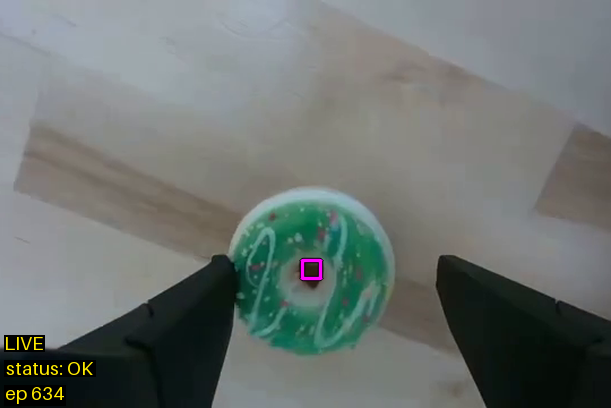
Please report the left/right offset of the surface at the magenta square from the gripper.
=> left 0.3 inches
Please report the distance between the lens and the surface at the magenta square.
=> roughly 4.1 inches
